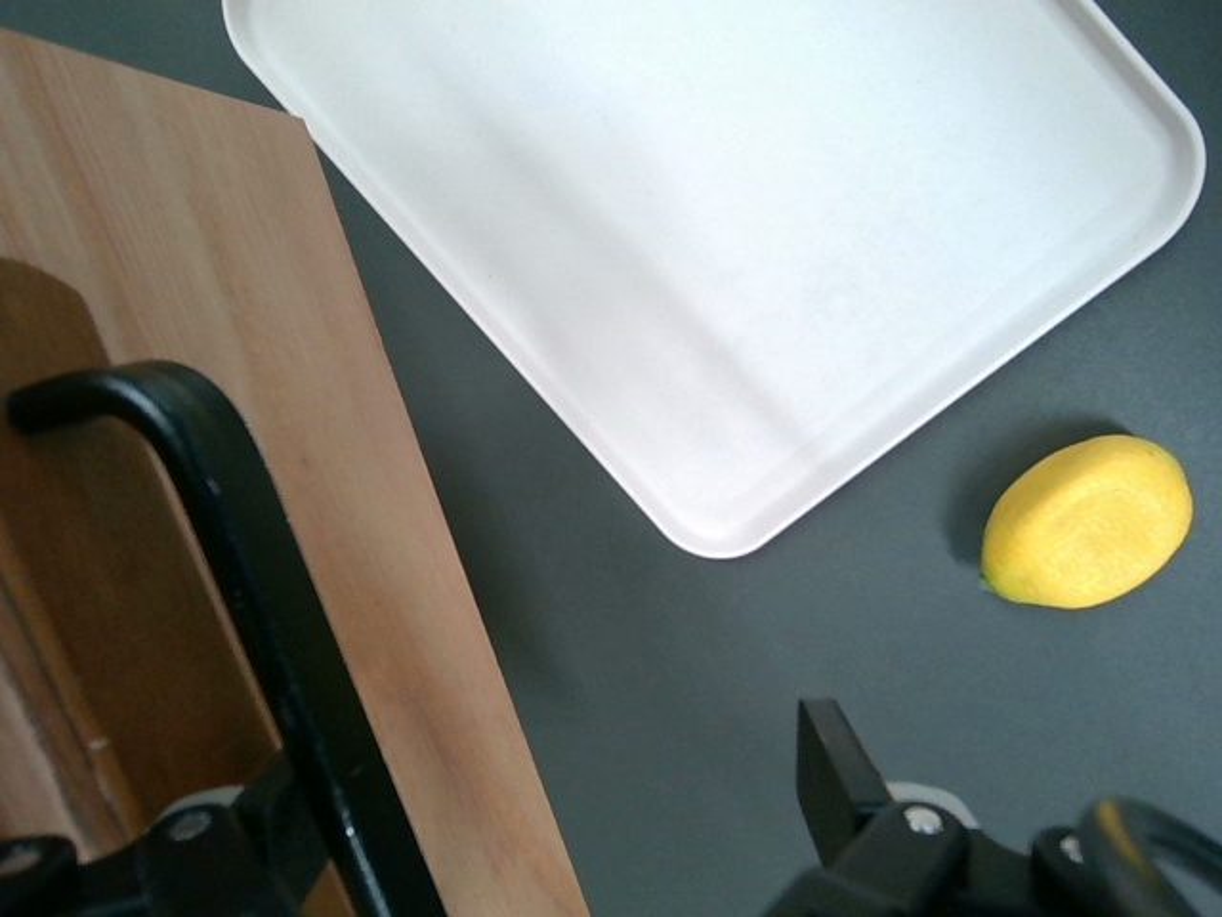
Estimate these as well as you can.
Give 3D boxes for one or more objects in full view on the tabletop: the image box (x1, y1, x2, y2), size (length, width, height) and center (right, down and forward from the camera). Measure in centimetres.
yellow lemon: [981, 434, 1193, 609]; [7.9, 5.9, 4.0]; [19.3, 2.4, 30.2] cm

